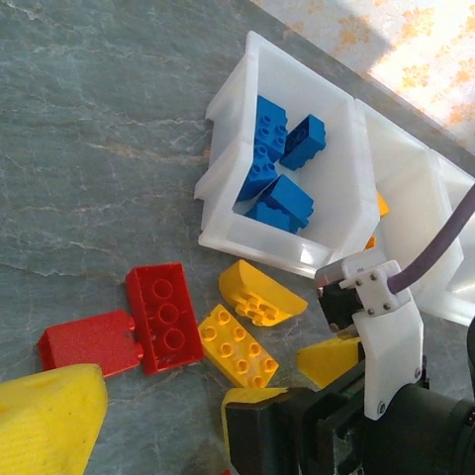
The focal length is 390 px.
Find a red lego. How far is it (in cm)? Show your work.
Pixel: (166, 329)
Edges: (152, 266), (174, 366)
Apparent span = sqrt((174 - 152)^2 + (366 - 266)^2) = 102 px
True span: about 6.3 cm
Distance = focal length * true span / apparent span = 390 * 6.3 / 102 = 24.1 cm
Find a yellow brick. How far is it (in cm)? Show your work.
Pixel: (230, 346)
Edges: (218, 368), (251, 336)
Apparent span = sqrt((251 - 218)^2 + (368 - 336)^2) = 46 px
True span: about 3.2 cm
Distance = focal length * true span / apparent span = 390 * 3.2 / 46 = 27.1 cm
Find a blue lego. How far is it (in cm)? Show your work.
Pixel: (307, 139)
Edges: (282, 165), (324, 123)
Apparent span = sqrt((324 - 282)^2 + (165 - 123)^2) = 59 px
True span: about 5.7 cm
Distance = focal length * true span / apparent span = 390 * 5.7 / 59 = 37.7 cm
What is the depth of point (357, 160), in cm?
33.8
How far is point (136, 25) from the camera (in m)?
0.354
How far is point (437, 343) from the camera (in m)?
0.432
